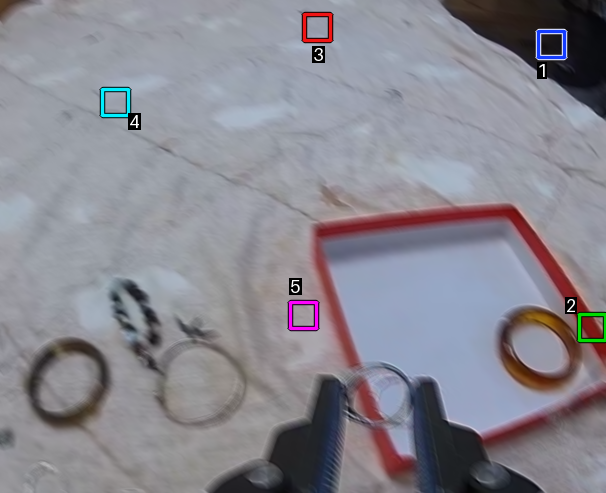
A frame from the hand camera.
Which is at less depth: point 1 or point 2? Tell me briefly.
The nearer to the camera, of point 1 and point 2, is point 2.

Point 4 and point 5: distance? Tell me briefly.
The straight-line distance between point 4 and point 5 is 531 millimetres.

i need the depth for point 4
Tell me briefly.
Point 4 is at a depth of 654 millimetres.

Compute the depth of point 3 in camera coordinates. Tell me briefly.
The z-distance from the camera to point 3 is 895 millimetres.

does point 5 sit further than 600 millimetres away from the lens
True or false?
false

